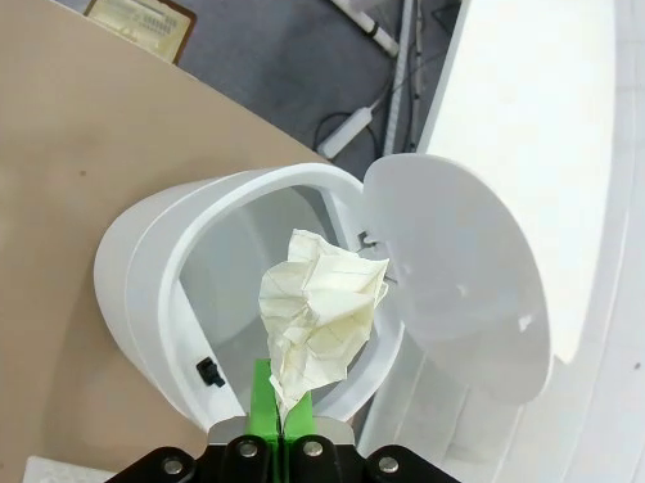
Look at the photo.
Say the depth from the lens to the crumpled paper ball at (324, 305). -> 4.8 inches
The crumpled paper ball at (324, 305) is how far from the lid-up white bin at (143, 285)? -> 3.9 inches
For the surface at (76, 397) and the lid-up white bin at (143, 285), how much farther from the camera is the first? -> 3.2 inches
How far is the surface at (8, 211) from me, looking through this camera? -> 9.4 inches
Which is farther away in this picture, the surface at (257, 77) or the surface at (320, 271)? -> The surface at (257, 77)
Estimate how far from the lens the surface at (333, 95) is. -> 60.9 inches
